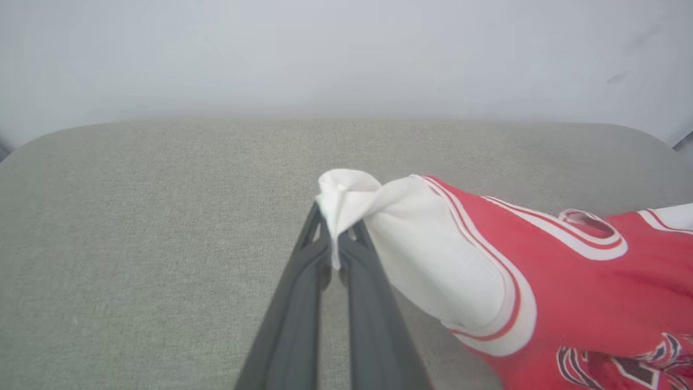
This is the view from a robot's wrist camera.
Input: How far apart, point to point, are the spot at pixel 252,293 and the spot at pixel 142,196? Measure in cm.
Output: 16.9 centimetres
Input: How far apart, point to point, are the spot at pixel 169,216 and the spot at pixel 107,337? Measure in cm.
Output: 11.4 centimetres
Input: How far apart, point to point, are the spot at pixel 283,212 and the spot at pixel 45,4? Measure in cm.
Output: 49.9 centimetres
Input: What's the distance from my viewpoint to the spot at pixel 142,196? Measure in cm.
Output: 29.4 centimetres
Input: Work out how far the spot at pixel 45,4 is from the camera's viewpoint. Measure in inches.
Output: 14.7 inches
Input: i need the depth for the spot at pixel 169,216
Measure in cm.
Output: 28.0 centimetres
